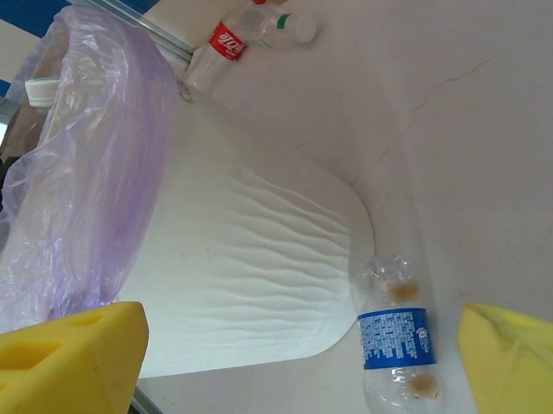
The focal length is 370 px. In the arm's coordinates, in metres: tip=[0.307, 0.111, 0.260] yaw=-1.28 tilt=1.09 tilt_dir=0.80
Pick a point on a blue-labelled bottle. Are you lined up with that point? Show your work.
Blue-labelled bottle: pixel (398, 339)
Going straight down, the gripper lands at: (537, 343)
Offset right in the picture ≈ -0.080 m
Offset up in the picture ≈ 0.003 m
Picture right, in the arm's axes = (cos(yaw), sin(yaw)) = (cos(-1.28), sin(-1.28)) = (0.287, -0.958)
Picture up, in the arm's axes = (-sin(yaw), cos(yaw)) = (0.958, 0.287)
Move = offset right · picture right + offset up · picture up = -0.080 · (0.287, -0.958) + 0.003 · (0.958, 0.287) = (-0.020, 0.078) m
Goal = tip + move = (0.307, 0.111) + (-0.020, 0.078) = (0.287, 0.189) m
Length of the move = √((-0.020)² + 0.078²) = 0.081 m
Lined up (within 0.02 m)? 0.081 ≥ 0.02, so no
